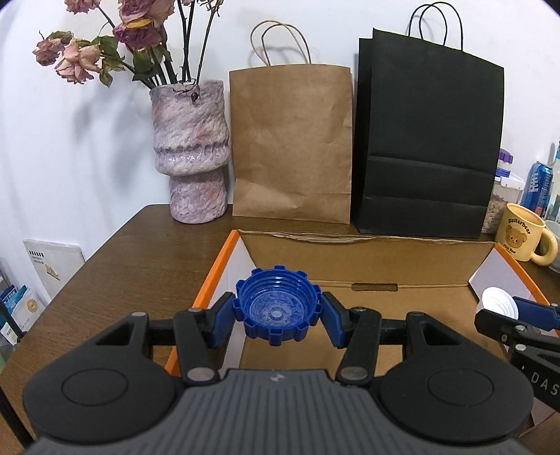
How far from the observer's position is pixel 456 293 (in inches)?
10.79

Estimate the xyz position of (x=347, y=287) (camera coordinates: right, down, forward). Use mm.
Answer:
(81, 63, 296)

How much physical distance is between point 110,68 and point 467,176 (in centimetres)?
60.0

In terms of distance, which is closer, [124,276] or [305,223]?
[124,276]

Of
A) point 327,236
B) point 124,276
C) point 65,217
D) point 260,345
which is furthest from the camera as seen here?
point 65,217

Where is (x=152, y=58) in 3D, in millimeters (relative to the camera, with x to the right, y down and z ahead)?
(-190, -262, 293)

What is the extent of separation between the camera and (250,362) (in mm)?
211

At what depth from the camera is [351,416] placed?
4.4 cm

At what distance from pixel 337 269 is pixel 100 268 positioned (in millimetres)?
339

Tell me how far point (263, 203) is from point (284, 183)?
0.173 feet

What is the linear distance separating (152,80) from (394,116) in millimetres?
381

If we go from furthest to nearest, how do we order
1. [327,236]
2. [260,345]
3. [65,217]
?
[65,217] > [327,236] > [260,345]

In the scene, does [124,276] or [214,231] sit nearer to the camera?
[124,276]

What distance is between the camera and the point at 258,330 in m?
0.133

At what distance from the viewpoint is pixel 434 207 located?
381mm

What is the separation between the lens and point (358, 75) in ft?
1.190

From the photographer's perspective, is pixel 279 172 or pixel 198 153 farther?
pixel 279 172

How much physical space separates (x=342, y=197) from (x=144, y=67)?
39.3cm

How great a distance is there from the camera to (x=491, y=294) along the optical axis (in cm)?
15.4

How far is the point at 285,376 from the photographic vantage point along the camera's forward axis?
6.0 cm

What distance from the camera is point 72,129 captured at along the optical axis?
1.561ft

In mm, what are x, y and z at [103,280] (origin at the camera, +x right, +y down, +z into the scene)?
(-245, 66, 302)

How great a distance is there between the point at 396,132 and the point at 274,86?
0.672 ft
